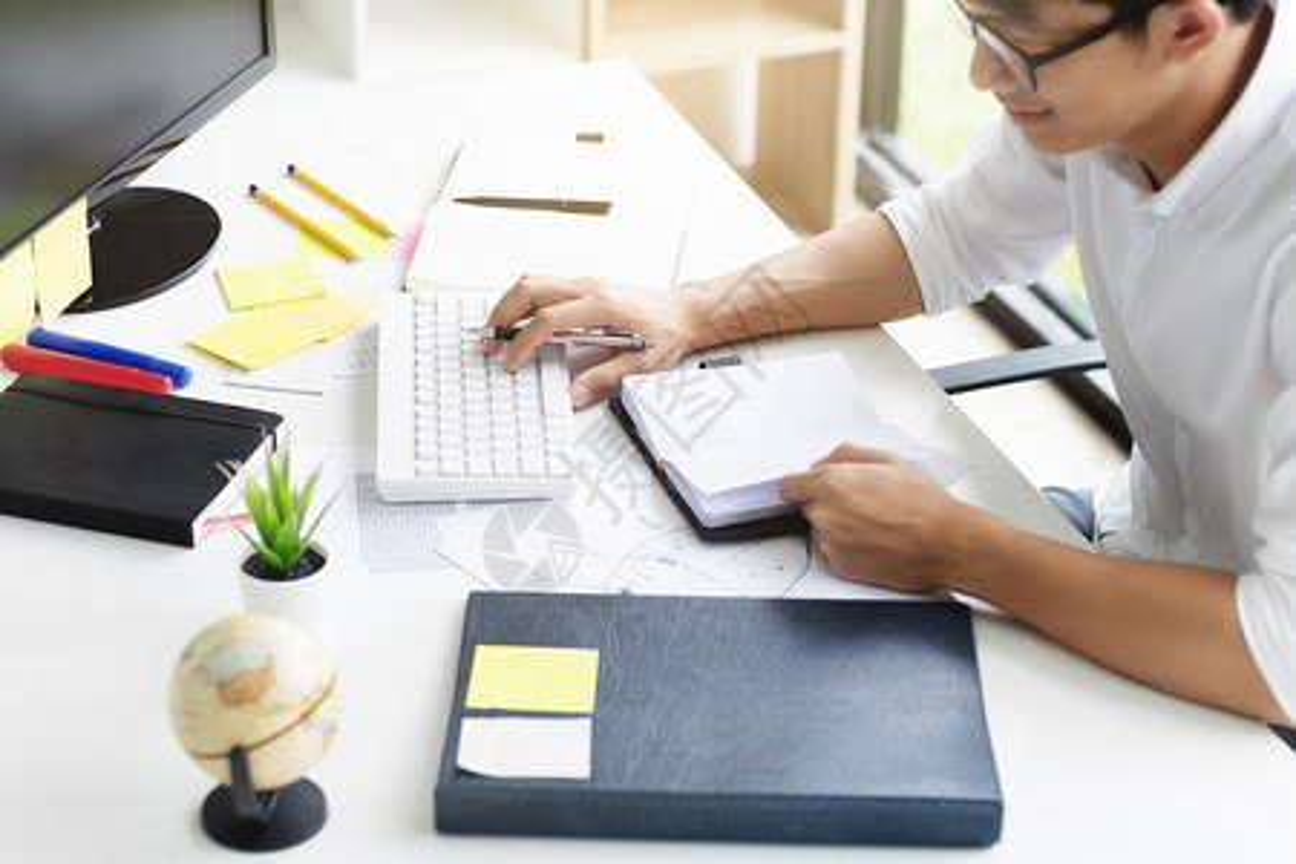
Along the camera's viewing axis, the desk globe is 4 feet out.
